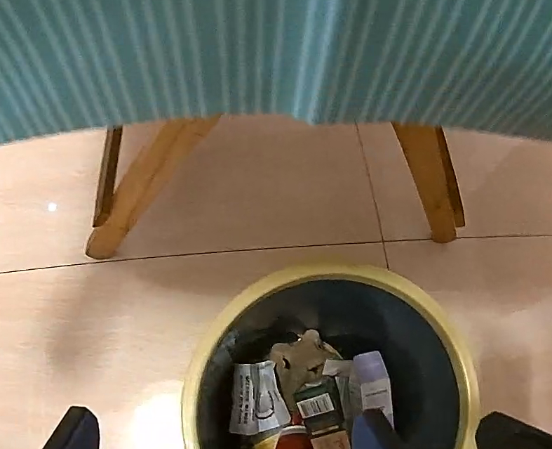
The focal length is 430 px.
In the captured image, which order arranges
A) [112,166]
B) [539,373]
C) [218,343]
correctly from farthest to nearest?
[539,373], [112,166], [218,343]

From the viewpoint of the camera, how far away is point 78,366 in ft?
1.702

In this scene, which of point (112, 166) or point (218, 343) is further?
point (112, 166)

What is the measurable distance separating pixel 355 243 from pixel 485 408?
0.312 meters

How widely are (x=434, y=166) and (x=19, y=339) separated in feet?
1.884

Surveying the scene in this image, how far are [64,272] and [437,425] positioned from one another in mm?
520

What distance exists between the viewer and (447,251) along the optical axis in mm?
625

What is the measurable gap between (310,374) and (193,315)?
0.186 meters

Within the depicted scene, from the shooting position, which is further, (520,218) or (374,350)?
(520,218)

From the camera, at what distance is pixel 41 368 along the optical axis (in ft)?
1.680

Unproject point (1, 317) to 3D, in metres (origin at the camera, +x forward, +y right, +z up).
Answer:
(0.535, -0.403, -0.124)

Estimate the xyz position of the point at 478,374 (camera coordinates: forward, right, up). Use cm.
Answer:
(55.6, 30.2, -20.4)

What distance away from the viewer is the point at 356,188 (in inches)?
25.73

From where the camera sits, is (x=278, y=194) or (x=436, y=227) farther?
(x=278, y=194)

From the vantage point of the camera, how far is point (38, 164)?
638 mm

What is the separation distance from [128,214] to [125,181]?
0.058m

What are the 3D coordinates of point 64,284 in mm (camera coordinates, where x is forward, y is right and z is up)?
(563, -301, -78)

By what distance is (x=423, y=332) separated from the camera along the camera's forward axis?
1.142 feet

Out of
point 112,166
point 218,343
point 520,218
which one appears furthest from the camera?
point 520,218

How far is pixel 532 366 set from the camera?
22.26 inches

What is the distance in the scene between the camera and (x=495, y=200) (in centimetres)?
67.1

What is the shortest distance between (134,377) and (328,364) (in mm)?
257

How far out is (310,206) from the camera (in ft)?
2.082
